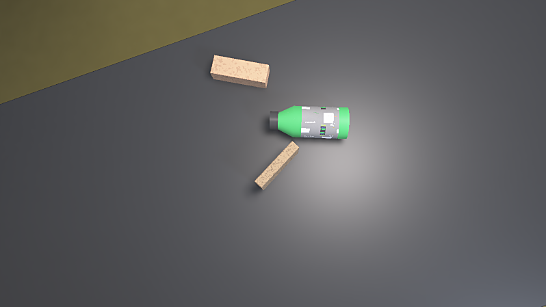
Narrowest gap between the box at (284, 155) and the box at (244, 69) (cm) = 10.8
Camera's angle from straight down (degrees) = 10
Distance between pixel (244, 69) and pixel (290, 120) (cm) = 11.6
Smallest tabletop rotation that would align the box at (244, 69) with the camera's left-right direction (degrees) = 11
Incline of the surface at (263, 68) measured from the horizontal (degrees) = 0
